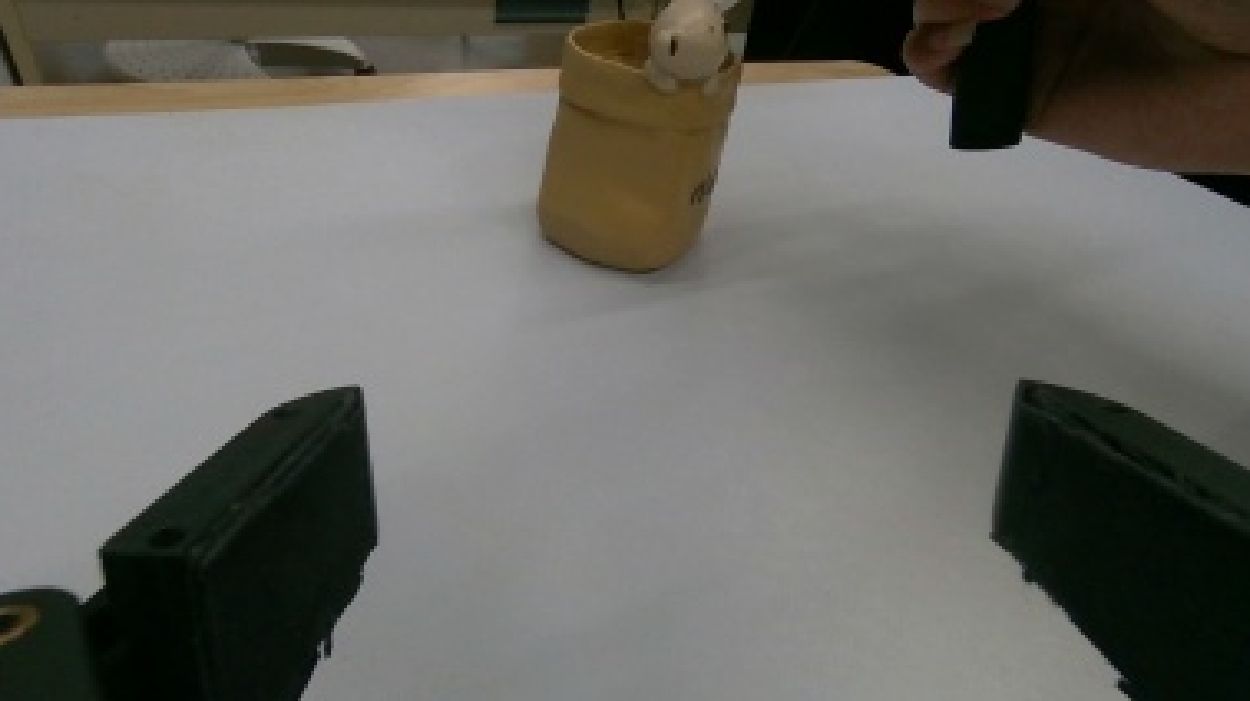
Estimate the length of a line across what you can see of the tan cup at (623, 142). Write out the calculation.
Actual span ≈ 6.5 cm
Edge pixels: (552, 125), (716, 166)
Span in the image = √((716 − 552)² + (166 − 125)²) = 169 px
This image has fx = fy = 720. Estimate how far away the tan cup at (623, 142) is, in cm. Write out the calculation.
Distance from the camera = focal length × actual span ÷ span in the image = 720 × 6.5 ÷ 169 = 27.7 cm
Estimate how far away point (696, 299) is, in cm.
28.6
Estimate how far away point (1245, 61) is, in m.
0.218
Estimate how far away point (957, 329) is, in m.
0.299
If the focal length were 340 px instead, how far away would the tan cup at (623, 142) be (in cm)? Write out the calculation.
Distance from the camera = focal length × actual span ÷ span in the image = 340 × 6.5 ÷ 169 = 13.1 cm
